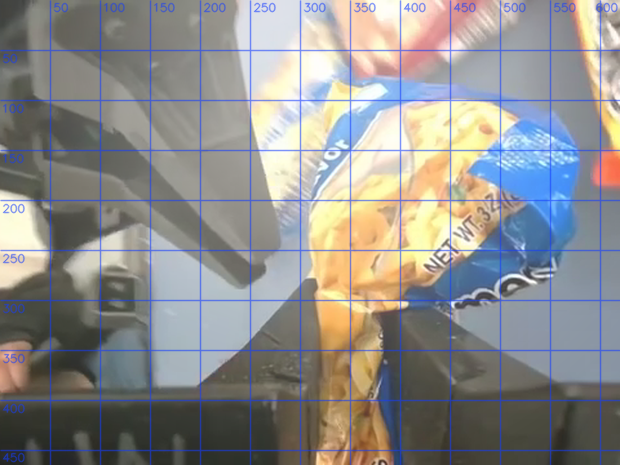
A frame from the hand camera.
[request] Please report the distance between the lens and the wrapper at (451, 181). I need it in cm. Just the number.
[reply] 8.6
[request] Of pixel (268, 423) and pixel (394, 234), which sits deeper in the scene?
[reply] pixel (394, 234)
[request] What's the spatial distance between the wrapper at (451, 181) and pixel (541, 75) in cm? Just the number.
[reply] 12.5
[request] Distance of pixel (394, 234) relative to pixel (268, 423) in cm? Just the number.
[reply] 5.8
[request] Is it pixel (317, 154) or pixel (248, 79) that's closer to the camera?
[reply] pixel (317, 154)
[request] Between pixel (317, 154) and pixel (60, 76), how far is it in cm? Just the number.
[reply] 13.9
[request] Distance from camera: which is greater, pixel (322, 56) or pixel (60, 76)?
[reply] pixel (322, 56)
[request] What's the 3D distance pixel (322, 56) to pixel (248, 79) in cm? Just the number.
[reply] 14.3
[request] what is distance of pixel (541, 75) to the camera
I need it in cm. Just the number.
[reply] 17.4
